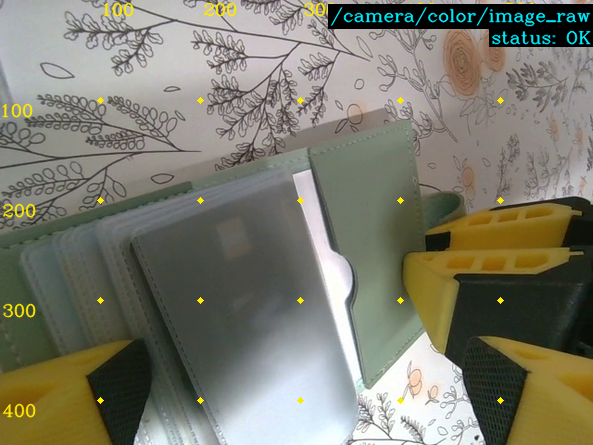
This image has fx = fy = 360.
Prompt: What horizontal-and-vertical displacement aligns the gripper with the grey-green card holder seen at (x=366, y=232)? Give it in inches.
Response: 1.0 inches to the right / 0.1 inches up.

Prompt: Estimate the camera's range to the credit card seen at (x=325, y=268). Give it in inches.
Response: Approximately 5.5 inches.

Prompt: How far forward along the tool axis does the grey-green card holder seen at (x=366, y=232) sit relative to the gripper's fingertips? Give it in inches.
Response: Approximately 2.5 inches.

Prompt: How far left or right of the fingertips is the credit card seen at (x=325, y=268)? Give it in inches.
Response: 0.3 inches to the right.

